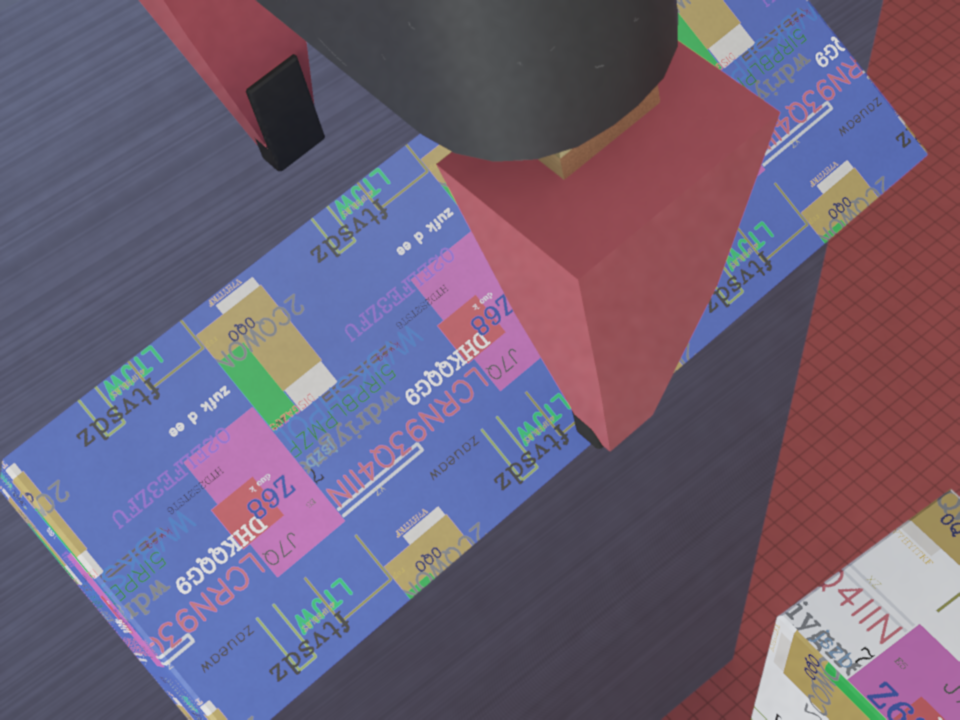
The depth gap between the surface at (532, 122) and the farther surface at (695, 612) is 1.209 m.
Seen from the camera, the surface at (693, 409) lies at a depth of 1.242 m.
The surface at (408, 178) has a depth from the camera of 0.398 m.
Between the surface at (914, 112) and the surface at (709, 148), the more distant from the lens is the surface at (914, 112).
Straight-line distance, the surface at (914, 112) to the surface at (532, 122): 1.783 m.
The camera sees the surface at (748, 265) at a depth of 0.413 m.
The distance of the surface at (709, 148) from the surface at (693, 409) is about 0.948 m.
